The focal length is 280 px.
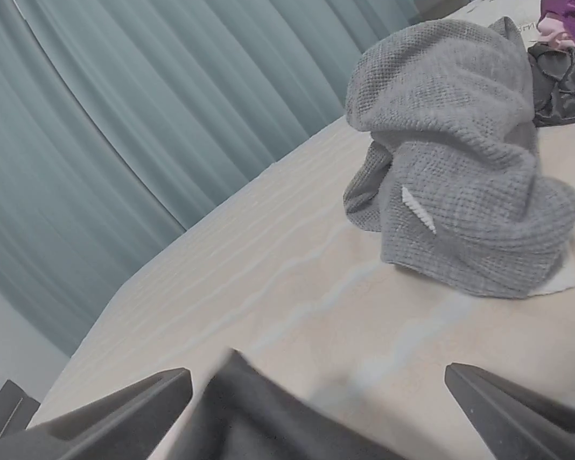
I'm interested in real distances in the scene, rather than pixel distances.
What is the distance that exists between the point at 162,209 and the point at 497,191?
149.4cm

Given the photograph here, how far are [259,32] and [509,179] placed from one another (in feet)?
4.405

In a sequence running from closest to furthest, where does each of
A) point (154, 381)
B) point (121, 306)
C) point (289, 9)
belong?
point (154, 381) → point (121, 306) → point (289, 9)

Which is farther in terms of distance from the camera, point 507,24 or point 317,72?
point 317,72

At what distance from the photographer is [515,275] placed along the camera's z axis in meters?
0.096

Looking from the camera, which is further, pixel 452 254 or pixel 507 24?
pixel 507 24

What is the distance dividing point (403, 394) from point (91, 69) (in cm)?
165.9

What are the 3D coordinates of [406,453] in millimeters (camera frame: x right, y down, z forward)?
(46, 91, 88)

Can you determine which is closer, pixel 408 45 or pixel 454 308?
pixel 454 308

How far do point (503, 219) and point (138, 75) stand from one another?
4.898ft

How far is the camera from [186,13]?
103.9 cm

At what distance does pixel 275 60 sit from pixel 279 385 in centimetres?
131.3

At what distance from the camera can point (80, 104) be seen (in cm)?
115.9

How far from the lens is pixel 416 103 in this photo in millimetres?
143

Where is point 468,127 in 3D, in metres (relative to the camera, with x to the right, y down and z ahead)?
(0.083, -0.048, 0.109)

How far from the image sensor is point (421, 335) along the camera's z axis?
0.419 feet

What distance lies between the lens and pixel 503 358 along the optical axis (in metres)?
0.091

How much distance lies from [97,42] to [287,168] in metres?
1.217

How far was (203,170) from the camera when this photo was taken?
51.99 inches

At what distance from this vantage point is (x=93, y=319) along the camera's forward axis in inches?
67.10

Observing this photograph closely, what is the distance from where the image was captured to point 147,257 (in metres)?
1.492

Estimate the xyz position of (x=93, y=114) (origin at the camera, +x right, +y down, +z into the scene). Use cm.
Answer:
(-97.3, -57.2, 118.5)

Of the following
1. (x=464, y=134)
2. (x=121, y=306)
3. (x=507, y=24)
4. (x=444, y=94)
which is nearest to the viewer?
(x=464, y=134)
